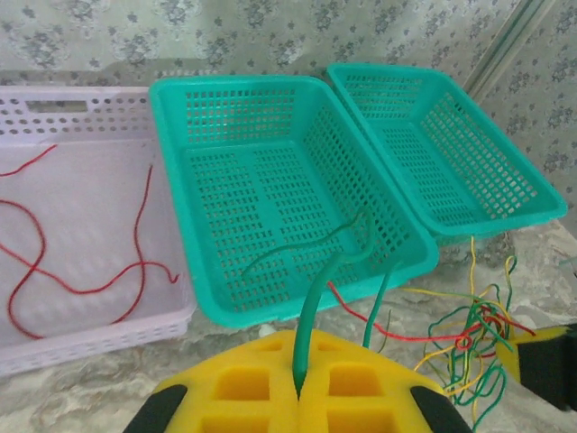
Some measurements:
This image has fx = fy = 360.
- Tell me the distance from the viewpoint to point column 555, row 324. Answer in centimeters. Reply in plain English.
- From the lens, point column 555, row 324 is about 49.6 cm away.
- Roughly how far is point column 251, row 224 from point column 555, row 324 in the actual scene, in centimeters? Reply in plain English.
- The distance from point column 251, row 224 to point column 555, row 324 is 45.3 cm.
- Which is closer to where the photo was taken from, point column 211, row 326 or point column 251, row 224? Reply in plain English.
- Between point column 251, row 224 and point column 211, row 326, the nearer to the camera turns out to be point column 211, row 326.
- How much further away from here is point column 513, row 124 than point column 533, row 236, in centimeters? Reply in plain English.
- The difference in camera distance, point column 513, row 124 minus point column 533, row 236, is 16.9 cm.
- Say the depth of point column 22, row 47. Answer in centimeters. Reply in plain English.
- Point column 22, row 47 has a depth from the camera of 45.0 cm.
- How far into the scene is point column 236, row 244, counting from the camera, in centimeters? Reply in plain English.
- Point column 236, row 244 is at a depth of 45.6 cm.
- Checking: how far is point column 22, row 47 from point column 211, row 326, in centimeters? Reply in plain English.
- Taking depth into account, point column 22, row 47 and point column 211, row 326 are 43.0 cm apart.
- Point column 533, row 236 to point column 513, row 124, how far, in centimeters? Reply in plain English.
- The distance of point column 533, row 236 from point column 513, row 124 is about 30.1 cm.
